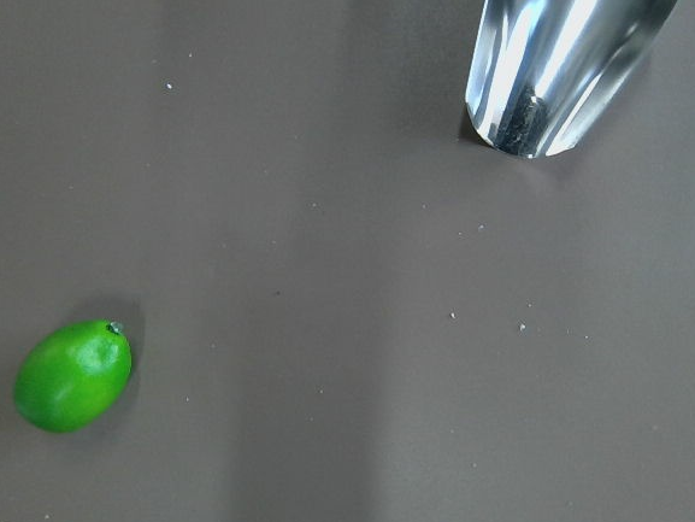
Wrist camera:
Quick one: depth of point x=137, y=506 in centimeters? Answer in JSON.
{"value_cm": 35.3}
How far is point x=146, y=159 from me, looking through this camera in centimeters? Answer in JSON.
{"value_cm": 35.6}
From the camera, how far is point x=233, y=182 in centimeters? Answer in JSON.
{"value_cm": 35.0}
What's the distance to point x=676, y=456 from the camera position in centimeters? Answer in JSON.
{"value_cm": 31.8}
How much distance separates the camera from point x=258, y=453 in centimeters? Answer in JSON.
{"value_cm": 34.5}
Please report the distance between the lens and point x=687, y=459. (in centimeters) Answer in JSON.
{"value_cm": 31.8}
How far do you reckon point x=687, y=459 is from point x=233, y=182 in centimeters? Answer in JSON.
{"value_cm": 31.6}
